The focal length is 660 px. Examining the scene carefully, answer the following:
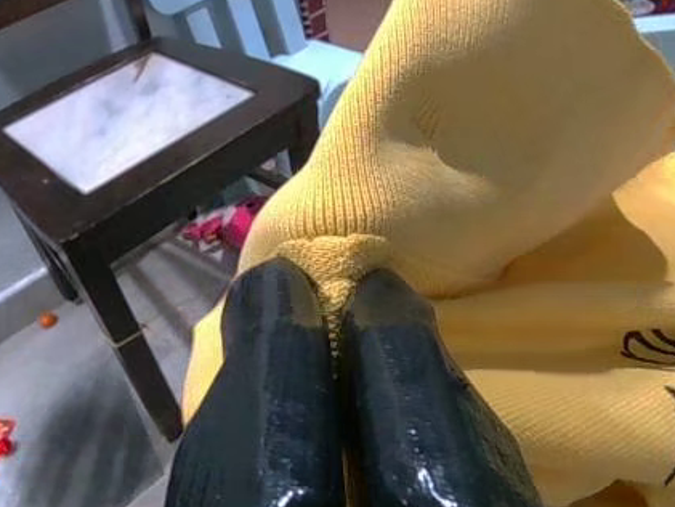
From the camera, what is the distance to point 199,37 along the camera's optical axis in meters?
1.14

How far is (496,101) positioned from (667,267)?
0.08 m

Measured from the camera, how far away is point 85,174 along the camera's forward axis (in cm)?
77.3

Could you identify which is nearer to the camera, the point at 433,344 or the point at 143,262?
the point at 433,344

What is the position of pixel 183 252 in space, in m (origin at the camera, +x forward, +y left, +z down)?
(1.295, 0.314, -0.002)

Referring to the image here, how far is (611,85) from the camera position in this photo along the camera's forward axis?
12.7cm

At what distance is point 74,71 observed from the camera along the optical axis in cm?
105.8

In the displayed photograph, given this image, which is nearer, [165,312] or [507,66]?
[507,66]

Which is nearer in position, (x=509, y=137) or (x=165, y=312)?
(x=509, y=137)

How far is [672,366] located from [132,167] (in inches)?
28.47

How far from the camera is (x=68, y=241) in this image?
2.238 feet

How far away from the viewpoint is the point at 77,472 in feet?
3.10

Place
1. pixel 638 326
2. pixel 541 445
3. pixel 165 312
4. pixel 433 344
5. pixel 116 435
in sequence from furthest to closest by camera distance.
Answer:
pixel 165 312
pixel 116 435
pixel 638 326
pixel 541 445
pixel 433 344

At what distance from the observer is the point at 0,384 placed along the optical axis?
1.08 m

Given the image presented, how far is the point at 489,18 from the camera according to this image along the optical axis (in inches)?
4.30

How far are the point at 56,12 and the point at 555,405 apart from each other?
43.18 inches

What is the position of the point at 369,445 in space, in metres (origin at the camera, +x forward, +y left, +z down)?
(0.064, -0.003, 0.019)

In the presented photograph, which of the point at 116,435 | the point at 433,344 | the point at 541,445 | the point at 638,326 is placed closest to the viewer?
the point at 433,344

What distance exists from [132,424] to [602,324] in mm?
976

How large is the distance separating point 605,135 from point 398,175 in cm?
5.1

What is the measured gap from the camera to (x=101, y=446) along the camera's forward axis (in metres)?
0.97

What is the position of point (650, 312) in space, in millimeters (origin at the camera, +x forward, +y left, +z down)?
(140, -64, 12)

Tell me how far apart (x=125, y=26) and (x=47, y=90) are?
0.22m
